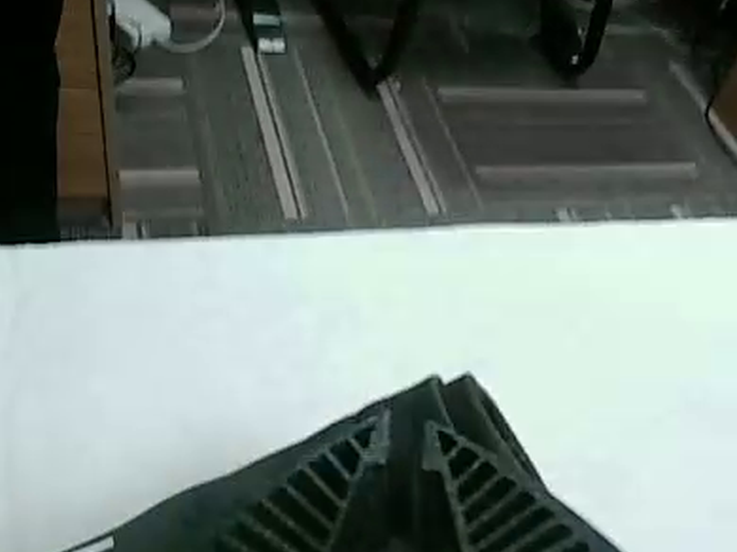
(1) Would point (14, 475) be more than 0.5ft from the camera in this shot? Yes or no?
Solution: Yes
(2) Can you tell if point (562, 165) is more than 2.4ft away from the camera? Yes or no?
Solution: Yes
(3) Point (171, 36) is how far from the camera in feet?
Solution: Approx. 5.1ft
